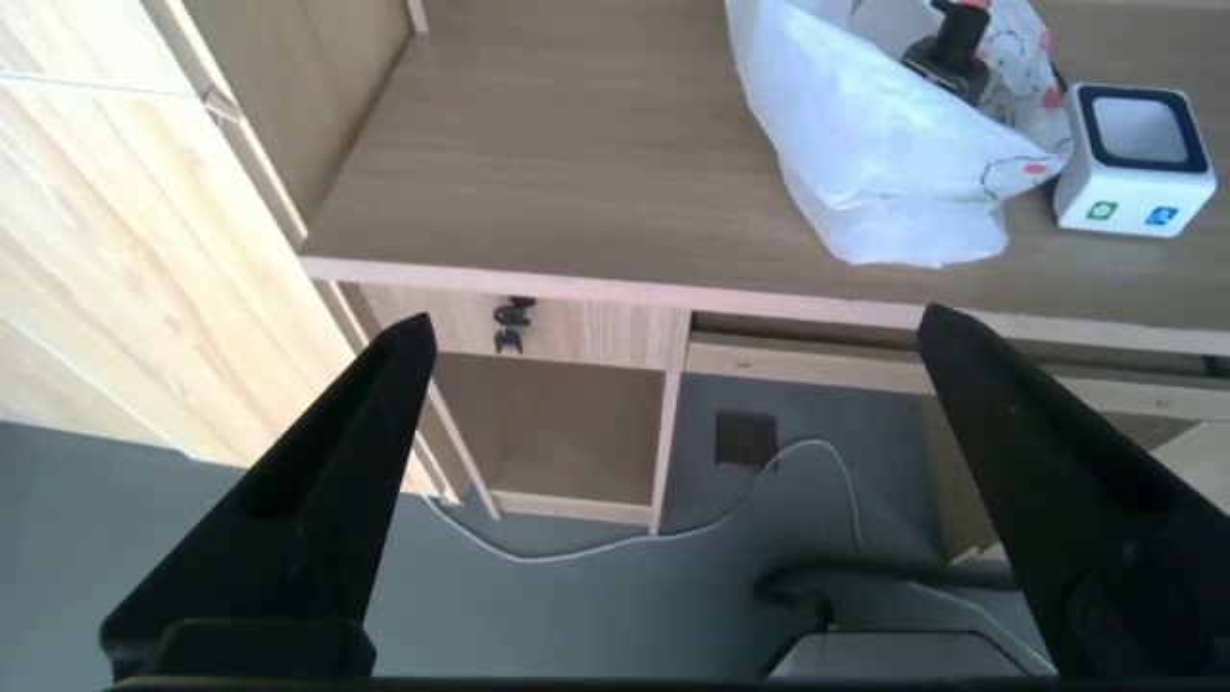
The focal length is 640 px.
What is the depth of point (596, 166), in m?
0.57
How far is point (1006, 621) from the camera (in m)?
1.02
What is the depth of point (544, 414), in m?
1.09
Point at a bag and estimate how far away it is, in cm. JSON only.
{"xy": [908, 162], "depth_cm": 43.0}
